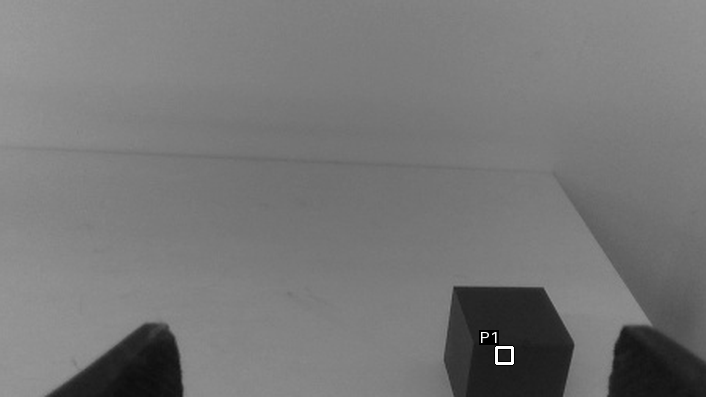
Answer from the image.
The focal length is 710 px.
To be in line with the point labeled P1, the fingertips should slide six centimetres right.
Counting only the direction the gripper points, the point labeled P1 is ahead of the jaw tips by nineteen centimetres.
